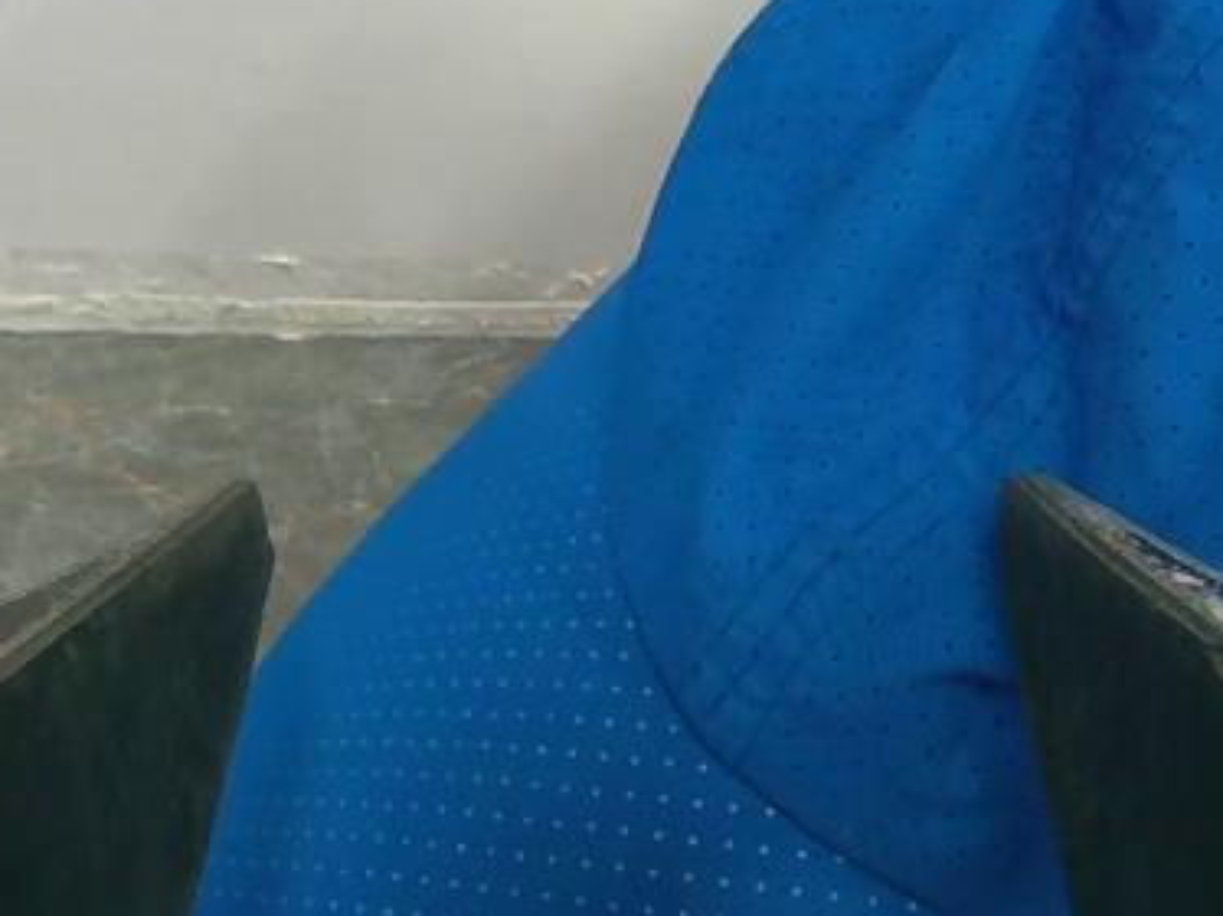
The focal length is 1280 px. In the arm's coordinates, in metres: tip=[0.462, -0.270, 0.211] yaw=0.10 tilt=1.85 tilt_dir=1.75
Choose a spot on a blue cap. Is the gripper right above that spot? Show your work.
Blue cap: pixel (1205, 168)
Where the gripper would land: below the picture
Error right in the picture: about 0.060 m
Error up in the picture: about 0.027 m
Picture right, in the arm's axes = (cos(yaw), sin(yaw)) = (cos(0.10), sin(0.10)) = (0.995, 0.100)
Picture up, in the arm's axes = (-sin(yaw), cos(yaw)) = (-0.100, 0.995)
Move = error right * picture right + error up * picture up = 0.060 * (0.995, 0.100) + 0.027 * (-0.100, 0.995) = (0.057, 0.033) m
Goal = tip + move = (0.462, -0.270) + (0.057, 0.033) = (0.519, -0.237) m
Distance to move = sqrt(0.057^2 + 0.033^2) = 0.066 m
Lined up (within 0.02 m)? 0.066 >= 0.02, so no
